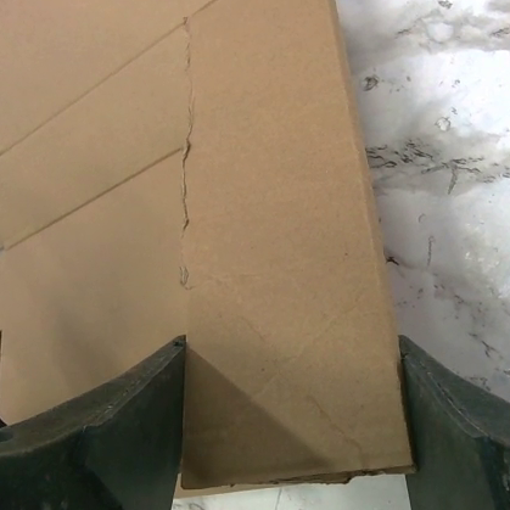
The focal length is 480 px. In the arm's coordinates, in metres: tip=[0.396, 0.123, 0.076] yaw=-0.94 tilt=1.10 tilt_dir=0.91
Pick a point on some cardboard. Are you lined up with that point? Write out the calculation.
Cardboard: pixel (169, 186)
Going straight down, the gripper lands at: (294, 347)
Error right in the picture ≈ -0.105 m
Error up in the picture ≈ 0.088 m
Picture right, in the arm's axes = (cos(yaw), sin(yaw)) = (cos(-0.94), sin(-0.94)) = (0.590, -0.808)
Picture up, in the arm's axes = (-sin(yaw), cos(yaw)) = (0.808, 0.590)
Move = error right × picture right + error up × picture up = -0.105 × (0.590, -0.808) + 0.088 × (0.808, 0.590) = (0.009, 0.137) m
Target = tip + move = (0.396, 0.123) + (0.009, 0.137) = (0.405, 0.260) m
Distance to move = √(0.009² + 0.137²) = 0.137 m
Lined up (within 0.02 m)? 0.137 ≥ 0.02, so no
